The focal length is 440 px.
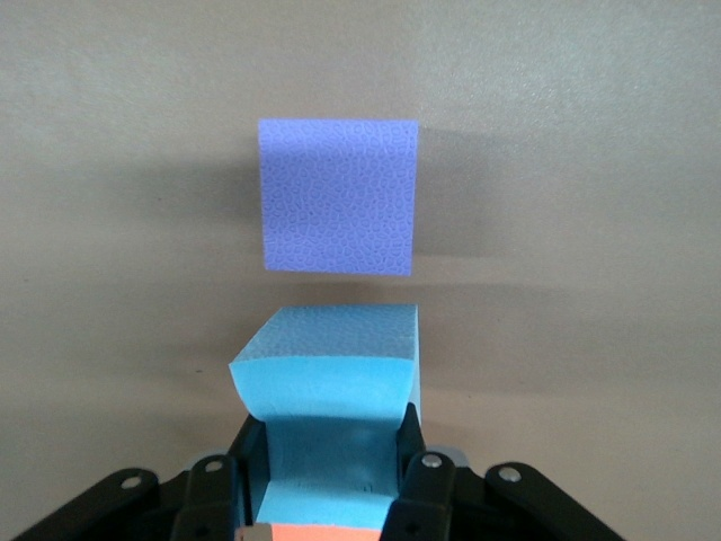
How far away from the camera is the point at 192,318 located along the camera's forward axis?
0.253 metres

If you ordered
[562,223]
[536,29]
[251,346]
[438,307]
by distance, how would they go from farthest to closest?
[438,307] → [562,223] → [536,29] → [251,346]

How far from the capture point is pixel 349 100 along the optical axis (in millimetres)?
208

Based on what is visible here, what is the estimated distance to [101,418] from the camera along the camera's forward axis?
0.925 feet

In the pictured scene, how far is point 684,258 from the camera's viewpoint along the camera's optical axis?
0.215 m

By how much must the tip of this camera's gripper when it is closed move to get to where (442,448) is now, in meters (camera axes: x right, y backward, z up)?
(0.057, -0.092, -0.044)

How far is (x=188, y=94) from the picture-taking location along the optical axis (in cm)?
21.5

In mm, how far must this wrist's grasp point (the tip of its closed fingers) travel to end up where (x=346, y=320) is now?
42

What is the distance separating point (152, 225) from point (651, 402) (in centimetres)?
29.3

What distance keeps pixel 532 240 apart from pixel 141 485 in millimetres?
193

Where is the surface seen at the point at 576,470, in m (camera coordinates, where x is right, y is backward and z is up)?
(0.127, -0.258, -0.118)

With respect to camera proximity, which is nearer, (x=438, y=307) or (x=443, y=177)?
(x=443, y=177)

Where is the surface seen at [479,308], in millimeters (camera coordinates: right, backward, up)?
(62, -233, -19)

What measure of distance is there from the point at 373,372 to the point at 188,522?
2.53 inches

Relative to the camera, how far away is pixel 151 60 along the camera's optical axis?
8.34 inches

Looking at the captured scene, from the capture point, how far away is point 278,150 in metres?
0.160

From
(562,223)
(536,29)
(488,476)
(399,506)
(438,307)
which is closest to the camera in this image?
(399,506)

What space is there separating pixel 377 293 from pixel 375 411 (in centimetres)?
10.5

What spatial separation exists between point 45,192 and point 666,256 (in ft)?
1.081

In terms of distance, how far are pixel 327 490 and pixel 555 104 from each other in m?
0.189

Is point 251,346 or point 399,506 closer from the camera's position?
point 399,506

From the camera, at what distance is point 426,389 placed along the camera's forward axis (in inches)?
9.91

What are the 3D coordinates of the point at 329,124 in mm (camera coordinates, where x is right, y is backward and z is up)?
(-12, -155, 53)

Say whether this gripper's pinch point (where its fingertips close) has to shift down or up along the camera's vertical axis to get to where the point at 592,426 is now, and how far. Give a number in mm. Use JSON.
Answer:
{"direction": "down", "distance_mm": 29}

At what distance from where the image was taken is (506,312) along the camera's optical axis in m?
0.233

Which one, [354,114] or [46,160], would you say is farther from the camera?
[46,160]

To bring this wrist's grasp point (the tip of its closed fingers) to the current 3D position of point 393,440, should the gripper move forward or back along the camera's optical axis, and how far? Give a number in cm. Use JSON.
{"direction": "back", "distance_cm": 2.7}
